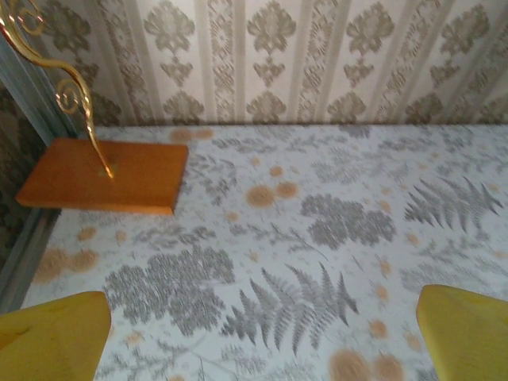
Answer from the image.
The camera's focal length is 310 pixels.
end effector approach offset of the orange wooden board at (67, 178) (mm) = 329
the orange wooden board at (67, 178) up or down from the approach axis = down
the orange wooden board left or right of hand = left
